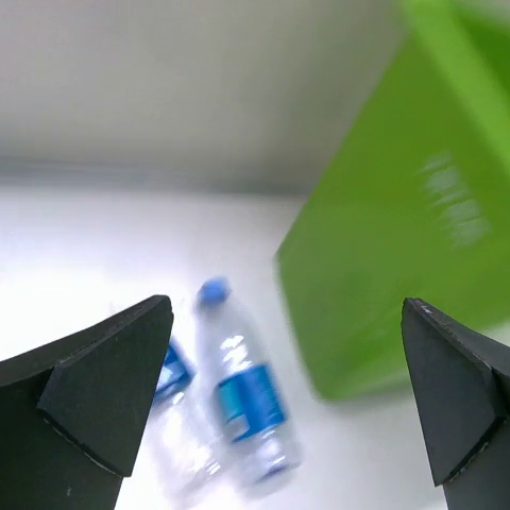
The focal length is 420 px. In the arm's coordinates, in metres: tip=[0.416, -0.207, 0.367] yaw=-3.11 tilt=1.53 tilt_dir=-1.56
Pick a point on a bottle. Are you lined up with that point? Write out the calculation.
Bottle: pixel (258, 432)
Going straight down, the gripper lands at: (138, 471)
Error right in the picture ~ 0.101 m
Error up in the picture ~ 0.034 m
Picture right, in the arm's axes = (cos(yaw), sin(yaw)) = (cos(-3.11), sin(-3.11)) = (-1.000, -0.032)
Picture up, in the arm's axes = (-sin(yaw), cos(yaw)) = (0.032, -1.000)
Move = error right * picture right + error up * picture up = 0.101 * (-1.000, -0.032) + 0.034 * (0.032, -1.000) = (-0.100, -0.037) m
Goal = tip + move = (0.416, -0.207) + (-0.100, -0.037) = (0.316, -0.244) m
Distance to move = sqrt((-0.100)**2 + (-0.037)**2) = 0.107 m
Lined up (within 0.02 m)? 0.107 >= 0.02, so no
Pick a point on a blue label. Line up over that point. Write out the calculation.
Blue label: pixel (249, 398)
Going straight down, the gripper lands at: (138, 471)
Error right in the picture ~ 0.087 m
Error up in the picture ~ 0.066 m
Picture right, in the arm's axes = (cos(yaw), sin(yaw)) = (cos(-3.11), sin(-3.11)) = (-1.000, -0.032)
Picture up, in the arm's axes = (-sin(yaw), cos(yaw)) = (0.032, -1.000)
Move = error right * picture right + error up * picture up = 0.087 * (-1.000, -0.032) + 0.066 * (0.032, -1.000) = (-0.085, -0.069) m
Goal = tip + move = (0.416, -0.207) + (-0.085, -0.069) = (0.331, -0.276) m
Distance to move = sqrt((-0.085)**2 + (-0.069)**2) = 0.109 m
Lined up before moving (within 0.02 m)? 0.109 >= 0.02, so no
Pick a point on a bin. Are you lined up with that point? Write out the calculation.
Bin: pixel (480, 191)
Going straight down, the gripper lands at: (138, 471)
Error right in the picture ~ 0.143 m
Error up in the picture ~ 0.128 m
Picture right, in the arm's axes = (cos(yaw), sin(yaw)) = (cos(-3.11), sin(-3.11)) = (-1.000, -0.032)
Picture up, in the arm's axes = (-sin(yaw), cos(yaw)) = (0.032, -1.000)
Move = error right * picture right + error up * picture up = 0.143 * (-1.000, -0.032) + 0.128 * (0.032, -1.000) = (-0.139, -0.133) m
Goal = tip + move = (0.416, -0.207) + (-0.139, -0.133) = (0.277, -0.340) m
Distance to move = sqrt((-0.139)**2 + (-0.133)**2) = 0.192 m
Lined up (within 0.02 m)? 0.192 >= 0.02, so no
